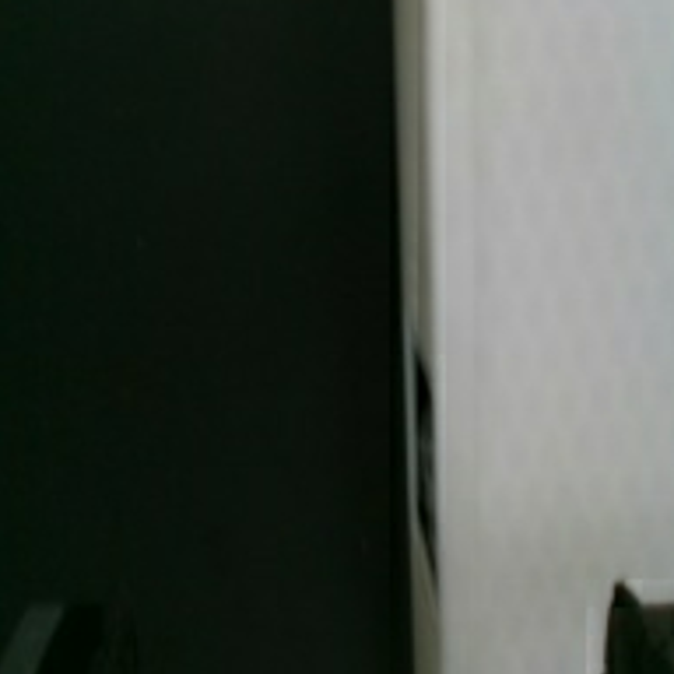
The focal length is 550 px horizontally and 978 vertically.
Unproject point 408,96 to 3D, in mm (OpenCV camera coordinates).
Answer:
(14, -26, 109)

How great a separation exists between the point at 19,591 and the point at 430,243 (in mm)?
98

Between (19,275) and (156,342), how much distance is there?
2.8 centimetres

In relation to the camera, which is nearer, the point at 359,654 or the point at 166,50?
the point at 166,50

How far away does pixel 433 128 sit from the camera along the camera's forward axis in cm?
10.8

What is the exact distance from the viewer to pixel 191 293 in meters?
0.113

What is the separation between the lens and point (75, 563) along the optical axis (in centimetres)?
12.1

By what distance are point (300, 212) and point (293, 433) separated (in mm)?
27

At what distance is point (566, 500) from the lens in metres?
0.120

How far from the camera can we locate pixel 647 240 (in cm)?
11.2

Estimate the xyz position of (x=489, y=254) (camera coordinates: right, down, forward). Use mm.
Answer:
(31, -9, 112)

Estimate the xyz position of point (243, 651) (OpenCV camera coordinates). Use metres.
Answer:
(-0.021, 0.040, 0.126)

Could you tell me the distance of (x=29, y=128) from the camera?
0.108 m

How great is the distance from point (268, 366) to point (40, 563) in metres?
0.056

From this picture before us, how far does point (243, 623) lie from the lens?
12.5 cm

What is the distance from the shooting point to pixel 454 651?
0.124 m

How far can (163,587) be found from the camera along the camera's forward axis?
123 millimetres

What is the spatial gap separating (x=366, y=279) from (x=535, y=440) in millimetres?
41

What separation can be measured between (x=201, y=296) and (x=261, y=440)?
0.021 m
